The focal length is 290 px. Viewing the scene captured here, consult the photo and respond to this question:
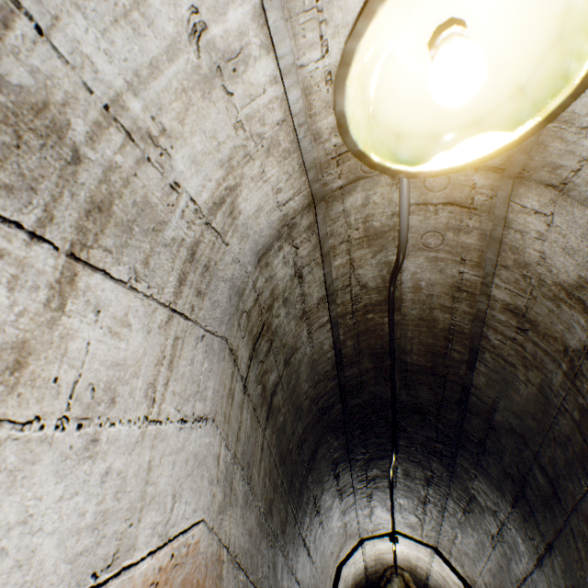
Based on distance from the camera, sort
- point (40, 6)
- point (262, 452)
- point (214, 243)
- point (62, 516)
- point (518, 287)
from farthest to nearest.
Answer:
point (262, 452), point (518, 287), point (214, 243), point (62, 516), point (40, 6)

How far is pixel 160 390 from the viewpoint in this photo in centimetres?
89

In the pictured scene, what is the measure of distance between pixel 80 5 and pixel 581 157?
1.53 meters

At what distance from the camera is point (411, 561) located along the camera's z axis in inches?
163

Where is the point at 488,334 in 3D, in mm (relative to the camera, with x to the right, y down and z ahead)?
(1139, 240, 1723)

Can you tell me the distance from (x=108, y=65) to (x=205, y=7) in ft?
0.92

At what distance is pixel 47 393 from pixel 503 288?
6.12ft

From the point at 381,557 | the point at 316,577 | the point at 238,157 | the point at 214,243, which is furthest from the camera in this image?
the point at 381,557

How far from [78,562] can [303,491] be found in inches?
83.3

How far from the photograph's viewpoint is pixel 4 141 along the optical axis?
0.50m

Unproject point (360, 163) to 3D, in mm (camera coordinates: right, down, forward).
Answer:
(311, -607, 1372)

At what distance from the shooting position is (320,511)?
9.07ft

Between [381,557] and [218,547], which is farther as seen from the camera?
[381,557]

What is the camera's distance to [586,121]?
3.18ft

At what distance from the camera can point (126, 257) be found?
757 mm

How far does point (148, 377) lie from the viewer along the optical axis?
85 cm

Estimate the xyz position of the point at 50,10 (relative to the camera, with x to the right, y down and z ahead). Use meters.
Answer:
(-0.42, -0.49, 0.51)

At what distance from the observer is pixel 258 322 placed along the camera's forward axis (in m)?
1.53

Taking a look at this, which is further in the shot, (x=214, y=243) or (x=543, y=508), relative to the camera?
(x=543, y=508)

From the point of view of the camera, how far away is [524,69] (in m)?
0.62

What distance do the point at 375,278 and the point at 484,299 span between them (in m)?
0.59

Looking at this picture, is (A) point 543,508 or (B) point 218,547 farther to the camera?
(A) point 543,508

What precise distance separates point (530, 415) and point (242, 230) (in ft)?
6.50
